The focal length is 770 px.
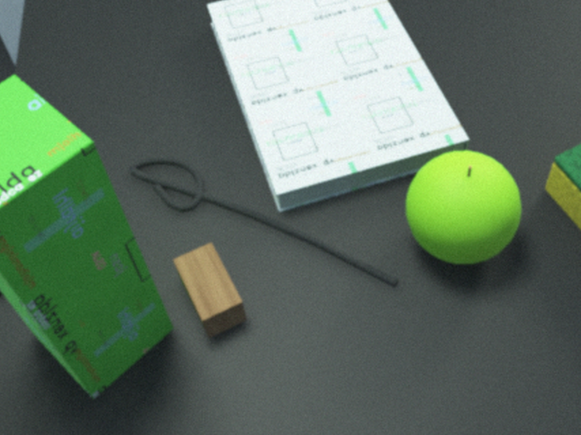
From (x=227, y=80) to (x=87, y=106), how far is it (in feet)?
0.40

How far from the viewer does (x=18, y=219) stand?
0.38 metres

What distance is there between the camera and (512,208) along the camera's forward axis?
51.4cm

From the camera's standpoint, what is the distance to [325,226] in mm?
587

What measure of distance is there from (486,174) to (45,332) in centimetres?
29.3

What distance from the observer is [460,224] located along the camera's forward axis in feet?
1.66

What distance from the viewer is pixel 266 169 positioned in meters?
0.62

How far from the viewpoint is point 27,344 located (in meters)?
0.55

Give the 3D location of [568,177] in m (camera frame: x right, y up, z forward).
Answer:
(0.203, 0.029, 0.552)

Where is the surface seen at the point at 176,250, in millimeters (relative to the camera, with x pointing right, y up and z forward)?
(-85, -25, 585)

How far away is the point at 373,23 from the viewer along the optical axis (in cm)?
67.7

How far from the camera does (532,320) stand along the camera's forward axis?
1.740 ft

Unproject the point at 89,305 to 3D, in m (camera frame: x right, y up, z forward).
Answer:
(-0.116, -0.051, 0.458)

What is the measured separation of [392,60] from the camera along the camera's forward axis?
65.0 cm
